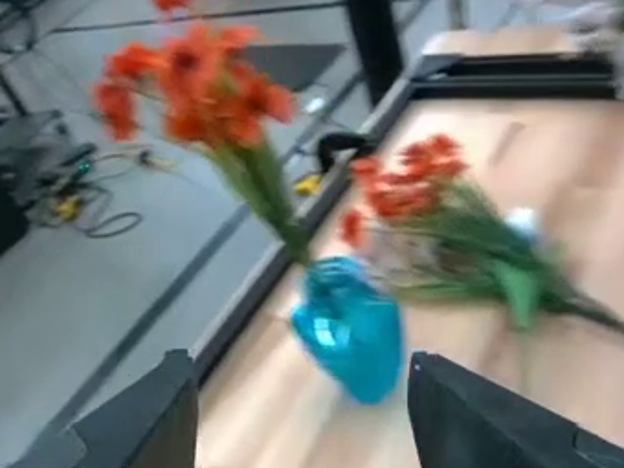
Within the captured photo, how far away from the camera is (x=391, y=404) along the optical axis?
49.1 centimetres

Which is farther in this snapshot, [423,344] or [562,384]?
[423,344]

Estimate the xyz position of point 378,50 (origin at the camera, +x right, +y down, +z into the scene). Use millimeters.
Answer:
(178, -501, 1692)

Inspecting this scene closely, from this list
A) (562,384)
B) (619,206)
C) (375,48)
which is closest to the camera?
(562,384)

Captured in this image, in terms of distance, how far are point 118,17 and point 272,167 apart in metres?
4.50

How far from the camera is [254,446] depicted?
494 millimetres

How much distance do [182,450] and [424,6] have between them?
3.26 metres

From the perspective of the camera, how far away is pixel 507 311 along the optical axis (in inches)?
20.87

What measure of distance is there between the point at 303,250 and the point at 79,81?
3.77m

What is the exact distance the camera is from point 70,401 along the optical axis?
1764 mm

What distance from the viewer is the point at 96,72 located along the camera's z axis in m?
3.76

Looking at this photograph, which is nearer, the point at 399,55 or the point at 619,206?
the point at 619,206

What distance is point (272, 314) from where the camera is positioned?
1.986ft

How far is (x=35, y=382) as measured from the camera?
6.127ft

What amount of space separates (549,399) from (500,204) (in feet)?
0.77

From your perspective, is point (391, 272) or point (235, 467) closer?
point (235, 467)

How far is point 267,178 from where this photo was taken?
37.2 cm

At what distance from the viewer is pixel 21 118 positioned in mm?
3326

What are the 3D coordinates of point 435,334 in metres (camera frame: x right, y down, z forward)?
(0.108, 0.089, 0.532)

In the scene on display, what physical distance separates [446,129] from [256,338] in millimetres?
363

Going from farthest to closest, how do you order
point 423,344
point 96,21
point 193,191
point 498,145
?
point 96,21
point 193,191
point 498,145
point 423,344

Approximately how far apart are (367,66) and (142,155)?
1.45m

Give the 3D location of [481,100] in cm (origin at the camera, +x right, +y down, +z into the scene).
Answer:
(21.0, -16.7, 78.3)
